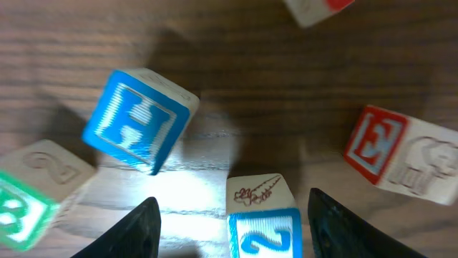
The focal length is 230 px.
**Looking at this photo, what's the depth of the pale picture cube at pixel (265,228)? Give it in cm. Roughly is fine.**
9 cm.

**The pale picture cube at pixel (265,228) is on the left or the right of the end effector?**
Right.

